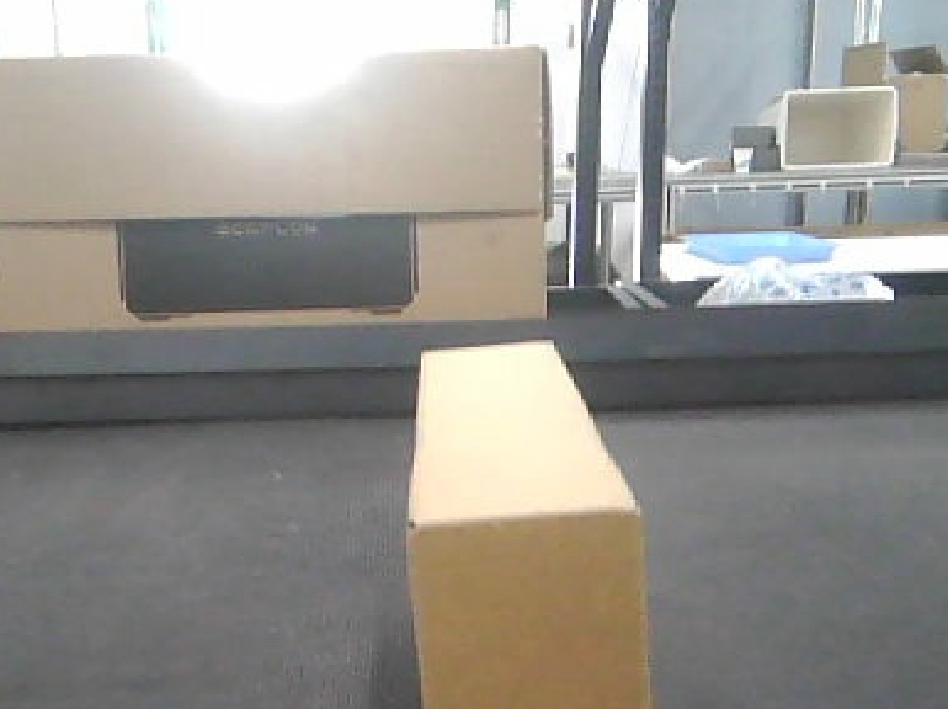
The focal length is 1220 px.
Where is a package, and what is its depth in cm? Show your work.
Position in the image: (525, 577)
Edges: (418, 640), (646, 626)
Apparent size = sqrt((646 - 418)**2 + (640 - 626)**2) = 228 px
Physical size ~ 5.2 cm
Distance from the camera = focal length * physical size / apparent size = 1220 * 5.2 / 228 = 27.8 cm
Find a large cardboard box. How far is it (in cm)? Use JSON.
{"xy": [257, 185], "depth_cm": 100.4}
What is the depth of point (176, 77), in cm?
98.1
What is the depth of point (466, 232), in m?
1.02
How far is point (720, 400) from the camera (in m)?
1.02
